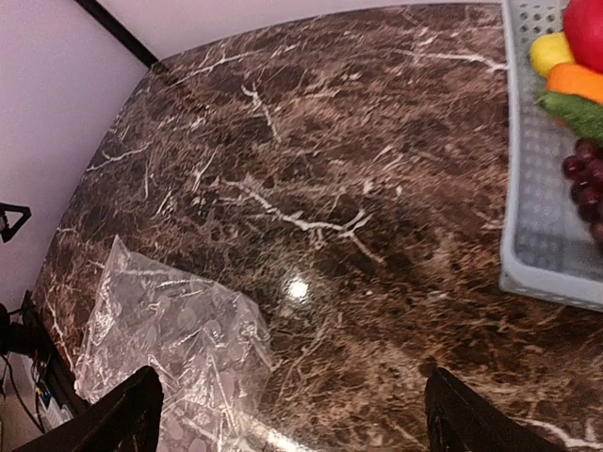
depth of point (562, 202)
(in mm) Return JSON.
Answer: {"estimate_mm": 197}
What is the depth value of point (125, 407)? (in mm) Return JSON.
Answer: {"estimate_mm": 70}
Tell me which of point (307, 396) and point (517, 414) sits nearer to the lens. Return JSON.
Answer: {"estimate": "point (517, 414)"}
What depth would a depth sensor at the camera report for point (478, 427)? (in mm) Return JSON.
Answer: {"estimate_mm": 60}
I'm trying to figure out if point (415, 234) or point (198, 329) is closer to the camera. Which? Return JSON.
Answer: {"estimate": "point (415, 234)"}
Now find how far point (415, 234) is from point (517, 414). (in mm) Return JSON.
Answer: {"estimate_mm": 167}
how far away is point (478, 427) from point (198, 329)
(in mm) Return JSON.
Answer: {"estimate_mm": 304}
